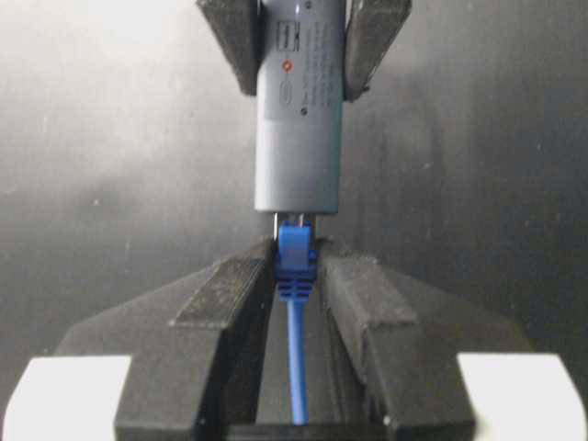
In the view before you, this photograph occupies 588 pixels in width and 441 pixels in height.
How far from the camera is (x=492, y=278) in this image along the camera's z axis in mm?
240

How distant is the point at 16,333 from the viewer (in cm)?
24.8

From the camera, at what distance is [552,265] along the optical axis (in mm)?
238

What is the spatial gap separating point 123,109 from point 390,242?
0.133 m

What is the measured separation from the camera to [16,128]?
271mm

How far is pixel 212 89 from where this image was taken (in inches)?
10.57

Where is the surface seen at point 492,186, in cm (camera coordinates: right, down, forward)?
(8.4, -1.7, 24.7)

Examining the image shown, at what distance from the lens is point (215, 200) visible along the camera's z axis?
0.257 m

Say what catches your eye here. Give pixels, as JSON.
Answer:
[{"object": "LAN cable", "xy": [296, 262]}]

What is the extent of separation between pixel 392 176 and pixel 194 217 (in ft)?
0.282

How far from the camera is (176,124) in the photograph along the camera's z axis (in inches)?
10.48

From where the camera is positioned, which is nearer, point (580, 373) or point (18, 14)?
point (580, 373)

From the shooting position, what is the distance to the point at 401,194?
9.83 inches

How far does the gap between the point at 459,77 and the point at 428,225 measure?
0.066m

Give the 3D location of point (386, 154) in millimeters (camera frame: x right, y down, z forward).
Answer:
(41, -31, 253)

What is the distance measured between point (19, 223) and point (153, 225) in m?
0.060
